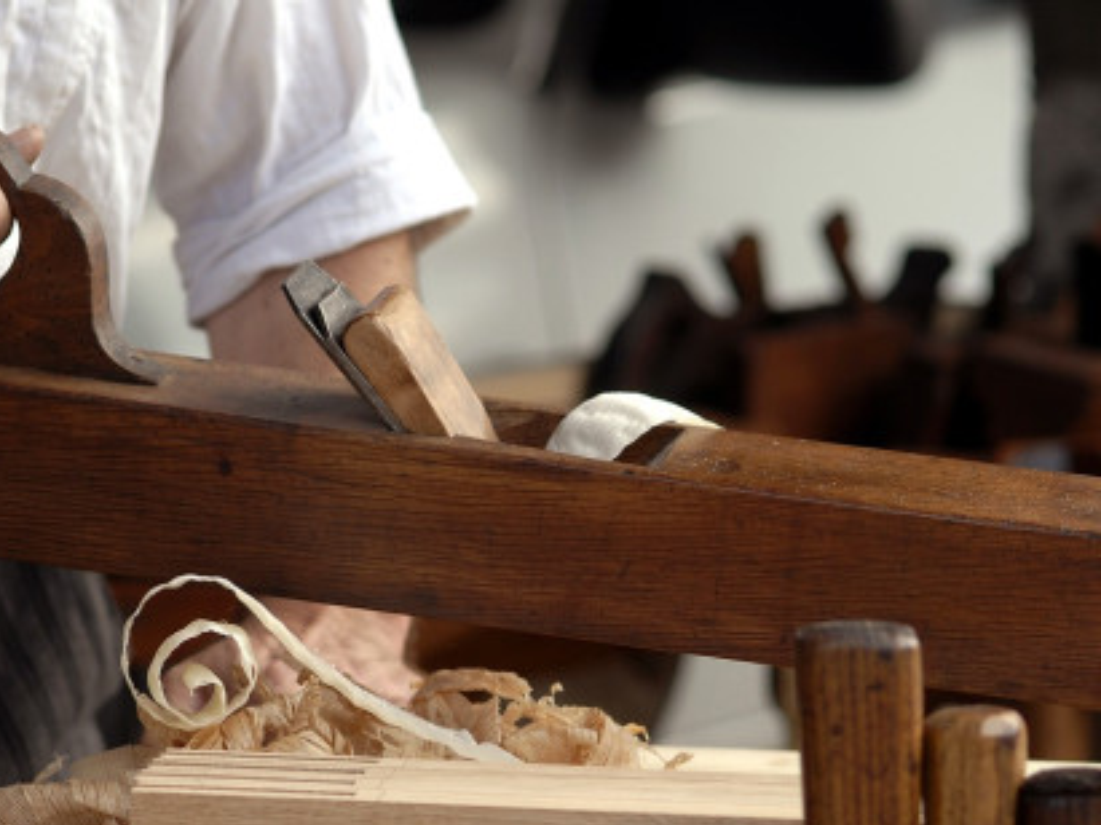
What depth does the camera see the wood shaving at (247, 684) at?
1.366 metres
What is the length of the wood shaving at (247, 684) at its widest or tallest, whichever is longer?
0.160 metres
